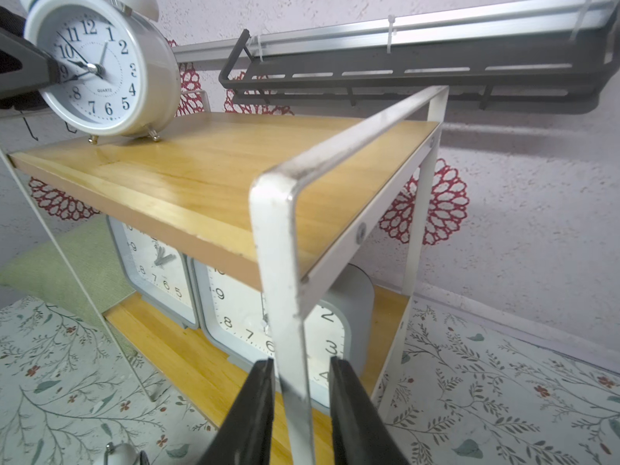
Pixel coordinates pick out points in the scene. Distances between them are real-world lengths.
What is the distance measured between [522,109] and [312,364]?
1.029 feet

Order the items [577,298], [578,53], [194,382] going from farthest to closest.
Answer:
[577,298], [578,53], [194,382]

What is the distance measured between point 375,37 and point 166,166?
360 mm

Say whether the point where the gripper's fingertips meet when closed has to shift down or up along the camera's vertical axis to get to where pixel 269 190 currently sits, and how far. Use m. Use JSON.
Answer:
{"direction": "up", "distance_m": 0.058}

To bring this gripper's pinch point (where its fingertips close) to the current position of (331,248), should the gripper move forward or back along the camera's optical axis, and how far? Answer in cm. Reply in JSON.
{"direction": "back", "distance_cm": 1.7}

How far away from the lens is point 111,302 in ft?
1.261

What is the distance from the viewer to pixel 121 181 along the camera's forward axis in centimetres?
13.3

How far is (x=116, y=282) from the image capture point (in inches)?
15.84

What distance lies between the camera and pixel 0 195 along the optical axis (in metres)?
0.538

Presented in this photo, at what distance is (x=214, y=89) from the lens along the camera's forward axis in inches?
24.07

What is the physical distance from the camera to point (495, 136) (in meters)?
0.385

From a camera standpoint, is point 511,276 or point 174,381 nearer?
point 174,381

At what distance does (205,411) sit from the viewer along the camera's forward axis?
206 mm

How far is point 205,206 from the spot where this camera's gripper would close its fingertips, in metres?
0.072

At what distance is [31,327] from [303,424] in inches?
26.54

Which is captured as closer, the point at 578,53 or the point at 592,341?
the point at 578,53

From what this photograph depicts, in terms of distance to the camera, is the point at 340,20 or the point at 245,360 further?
the point at 340,20

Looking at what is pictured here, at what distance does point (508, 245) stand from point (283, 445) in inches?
17.43

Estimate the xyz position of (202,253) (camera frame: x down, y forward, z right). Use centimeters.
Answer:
(0.7, 8.9, -3.7)

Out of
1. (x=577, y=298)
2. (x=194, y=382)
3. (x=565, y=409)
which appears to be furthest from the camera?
(x=577, y=298)

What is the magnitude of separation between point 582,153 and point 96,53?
53.0 cm

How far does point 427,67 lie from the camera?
33.2cm

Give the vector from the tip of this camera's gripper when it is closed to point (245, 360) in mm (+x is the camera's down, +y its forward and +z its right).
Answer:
(54, 130, -54)

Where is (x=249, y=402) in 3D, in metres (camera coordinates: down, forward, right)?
(0.044, 0.073, -0.017)

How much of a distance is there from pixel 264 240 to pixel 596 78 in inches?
12.77

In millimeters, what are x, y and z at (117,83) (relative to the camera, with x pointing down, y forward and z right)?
(-98, 176, -136)

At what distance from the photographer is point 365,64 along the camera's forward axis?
37.1cm
